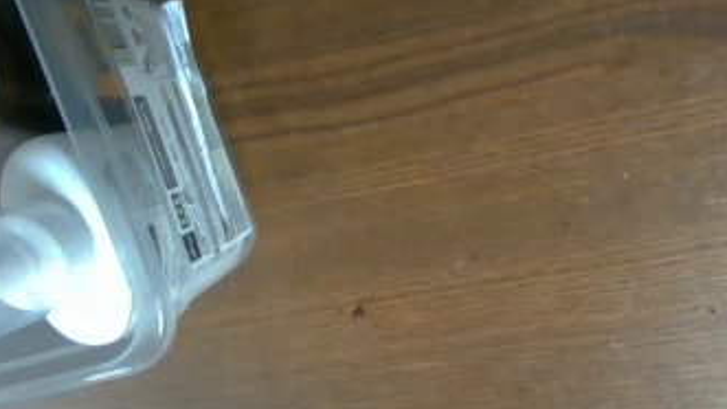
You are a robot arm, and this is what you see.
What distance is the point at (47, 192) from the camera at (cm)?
20.8
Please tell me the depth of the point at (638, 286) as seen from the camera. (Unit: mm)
269
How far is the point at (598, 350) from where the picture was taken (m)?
0.277
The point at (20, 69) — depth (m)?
0.220
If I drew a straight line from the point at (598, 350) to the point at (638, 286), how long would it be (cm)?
3.1
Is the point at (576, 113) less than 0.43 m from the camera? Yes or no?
yes
